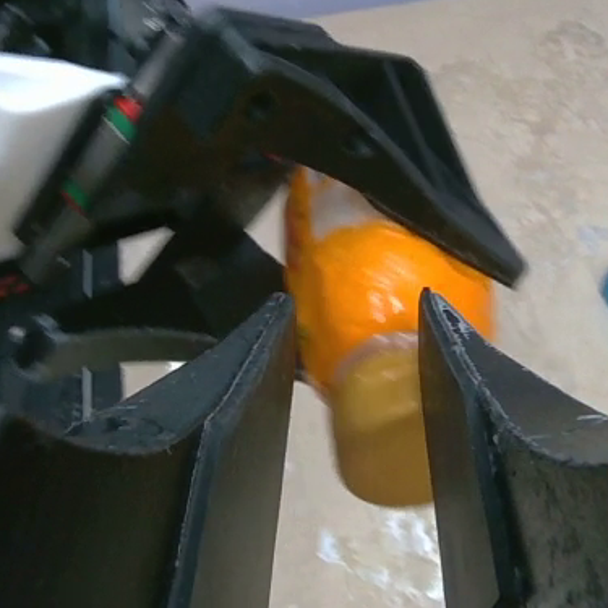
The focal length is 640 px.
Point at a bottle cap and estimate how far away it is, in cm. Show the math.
Location: (373, 396)
Endpoints: (370, 340), (386, 505)
Apparent size = √((386 − 370)² + (505 − 340)²) = 166 px
Real size ≈ 4.0 cm
Depth = focal length × real size / apparent size = 640 × 4.0 / 166 = 15.4 cm
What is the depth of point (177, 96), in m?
0.132
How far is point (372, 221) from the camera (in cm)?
18.0
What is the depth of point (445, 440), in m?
0.103
